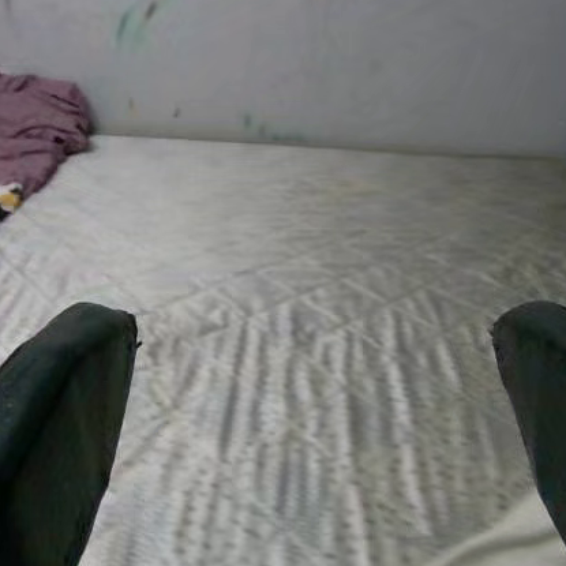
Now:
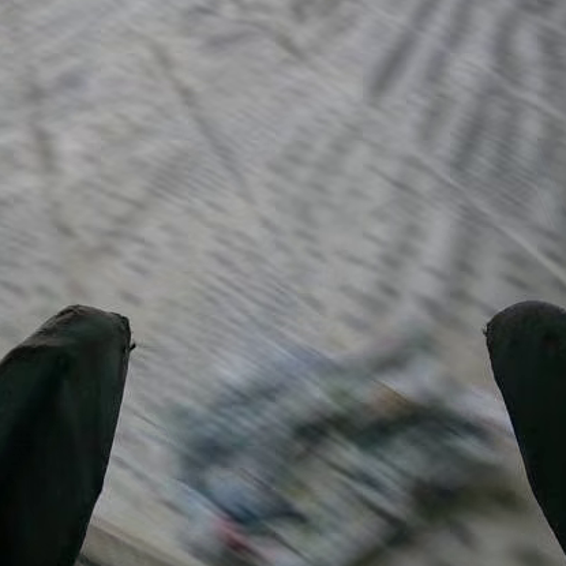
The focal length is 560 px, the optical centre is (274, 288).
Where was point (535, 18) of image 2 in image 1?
[305, 357]
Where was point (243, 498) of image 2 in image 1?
out of view
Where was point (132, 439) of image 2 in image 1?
out of view
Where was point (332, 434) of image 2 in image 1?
out of view
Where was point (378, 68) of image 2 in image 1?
[220, 422]
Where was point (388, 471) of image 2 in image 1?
out of view
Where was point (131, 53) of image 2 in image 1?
hidden
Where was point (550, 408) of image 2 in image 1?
on the gripper
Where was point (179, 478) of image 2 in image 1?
out of view
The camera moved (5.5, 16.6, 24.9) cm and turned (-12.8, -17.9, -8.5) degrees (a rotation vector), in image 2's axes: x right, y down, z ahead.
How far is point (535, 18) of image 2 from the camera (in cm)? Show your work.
In image 1: (305, 357)
Lens distortion: small
With the camera's turn undone = (305, 357) rotated by (12.8, 17.9, 8.5) degrees = (487, 249)
Disparity in y = 249 - 18 = 231 px
Pixels from centre = 249 - 288 = -39 px
Depth = (focal length * move down - pixels from centre * move ahead) / disparity = (560 * 16.6 - (-39) * 24.9) / 231 = (9296 - (-971.1)) / 231 = 10267.1 / 231 = 44.4 cm
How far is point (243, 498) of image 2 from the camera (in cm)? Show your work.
In image 1: out of view, so can't triangulate
Depth by eye ~ 17.2 cm
